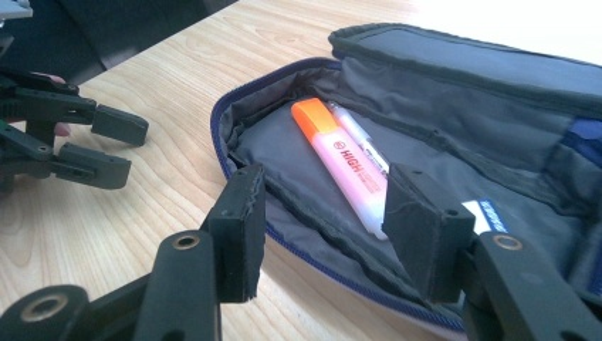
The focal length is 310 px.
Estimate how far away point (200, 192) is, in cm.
21.9
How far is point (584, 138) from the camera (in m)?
0.149
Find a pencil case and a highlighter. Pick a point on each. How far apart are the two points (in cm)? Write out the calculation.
Pencil case: pixel (453, 91), depth: about 19.4 cm
Highlighter: pixel (347, 174), depth: about 18.1 cm
Offset in the image plane: about 8.7 cm
Depth offset = 19.4 - 18.1 = 1.3 cm
Distance = sqrt(offset in the image plane^2 + depth offset^2) = sqrt(8.7^2 + 1.3^2) = 8.8 cm
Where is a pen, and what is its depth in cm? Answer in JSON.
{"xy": [362, 142], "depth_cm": 20.1}
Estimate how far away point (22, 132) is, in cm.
18.6
